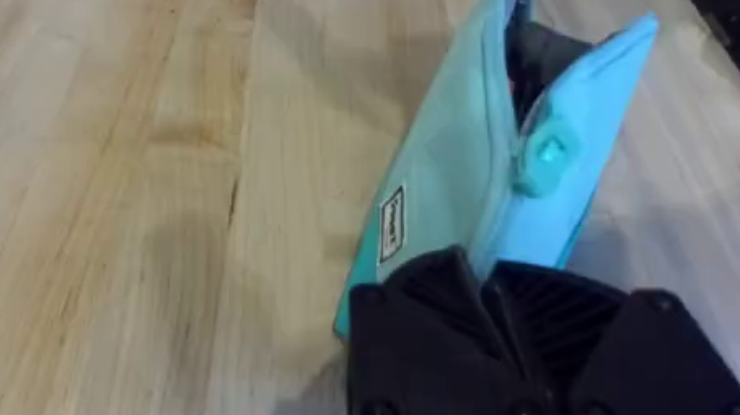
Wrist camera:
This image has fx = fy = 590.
- point x=499, y=150 range from camera (cm): 21.8
- point x=374, y=349 range from camera (cm): 12.4
- point x=405, y=373 range from camera (cm): 11.7
- point x=250, y=80 range from camera (cm): 34.7
- point x=268, y=270 range from camera (cm): 27.0
- point x=271, y=54 range from camera (cm): 36.6
- lens-to-point x=714, y=147 distance (cm): 41.4
